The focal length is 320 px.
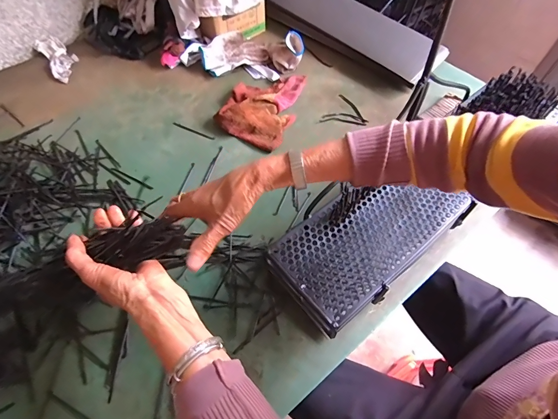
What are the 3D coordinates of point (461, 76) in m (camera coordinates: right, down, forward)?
(0.476, -0.346, 0.831)

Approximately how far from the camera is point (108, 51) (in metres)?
0.842

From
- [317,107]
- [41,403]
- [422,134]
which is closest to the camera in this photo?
[422,134]

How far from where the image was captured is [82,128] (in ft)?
2.343

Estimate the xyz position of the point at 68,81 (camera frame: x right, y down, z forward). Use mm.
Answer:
(-529, -321, 798)

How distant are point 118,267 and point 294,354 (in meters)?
0.270

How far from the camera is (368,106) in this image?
758 millimetres

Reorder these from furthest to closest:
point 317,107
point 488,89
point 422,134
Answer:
point 317,107 > point 488,89 > point 422,134

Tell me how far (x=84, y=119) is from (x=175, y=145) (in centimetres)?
23.1

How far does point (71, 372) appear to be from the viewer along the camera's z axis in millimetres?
455

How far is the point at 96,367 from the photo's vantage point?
18.00 inches

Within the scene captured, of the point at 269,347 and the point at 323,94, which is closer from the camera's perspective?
the point at 269,347

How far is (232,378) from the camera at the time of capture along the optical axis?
28.9 cm

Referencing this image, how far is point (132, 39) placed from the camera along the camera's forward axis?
2.890 ft

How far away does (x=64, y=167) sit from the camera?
64.0cm

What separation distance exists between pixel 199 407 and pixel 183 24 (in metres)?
0.819

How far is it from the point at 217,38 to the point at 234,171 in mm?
632

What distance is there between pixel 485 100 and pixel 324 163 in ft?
1.327

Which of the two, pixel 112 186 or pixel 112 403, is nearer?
pixel 112 403

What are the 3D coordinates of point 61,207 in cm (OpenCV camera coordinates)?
(-40.7, -0.4, 59.7)

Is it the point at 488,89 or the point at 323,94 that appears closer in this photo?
the point at 488,89

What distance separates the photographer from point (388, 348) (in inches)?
40.41

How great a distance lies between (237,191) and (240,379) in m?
0.190
